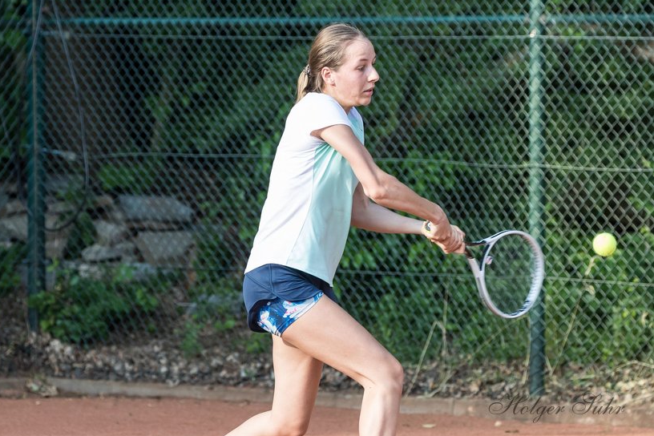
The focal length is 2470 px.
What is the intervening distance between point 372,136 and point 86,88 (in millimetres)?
2124

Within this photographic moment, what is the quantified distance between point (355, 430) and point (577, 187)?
2451 mm

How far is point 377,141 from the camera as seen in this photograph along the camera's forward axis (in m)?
16.5

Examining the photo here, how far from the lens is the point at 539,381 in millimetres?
14634

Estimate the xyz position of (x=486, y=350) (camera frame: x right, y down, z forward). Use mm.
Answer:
(984, 821, 15312)

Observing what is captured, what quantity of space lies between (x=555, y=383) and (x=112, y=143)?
172 inches

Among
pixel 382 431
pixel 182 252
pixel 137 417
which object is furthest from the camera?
pixel 182 252

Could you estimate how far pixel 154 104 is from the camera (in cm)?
1782

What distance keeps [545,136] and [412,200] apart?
698 cm

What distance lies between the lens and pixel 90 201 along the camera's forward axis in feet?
56.5

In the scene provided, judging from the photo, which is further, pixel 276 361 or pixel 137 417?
pixel 137 417

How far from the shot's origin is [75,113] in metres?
17.3

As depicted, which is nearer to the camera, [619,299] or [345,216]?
[345,216]

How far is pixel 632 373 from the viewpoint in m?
14.8

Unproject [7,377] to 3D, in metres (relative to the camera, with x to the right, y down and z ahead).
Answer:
(-2.04, 1.02, 15.78)

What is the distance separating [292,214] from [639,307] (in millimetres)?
6653

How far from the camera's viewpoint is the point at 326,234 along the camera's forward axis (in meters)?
8.57

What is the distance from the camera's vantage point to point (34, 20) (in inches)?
650

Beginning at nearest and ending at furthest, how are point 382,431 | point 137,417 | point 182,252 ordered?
1. point 382,431
2. point 137,417
3. point 182,252

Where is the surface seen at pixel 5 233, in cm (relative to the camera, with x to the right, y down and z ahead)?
(-224, 11, 1723)

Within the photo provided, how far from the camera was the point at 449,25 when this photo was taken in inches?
619

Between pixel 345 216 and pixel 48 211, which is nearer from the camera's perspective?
pixel 345 216

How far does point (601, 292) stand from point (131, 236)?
3.97 metres
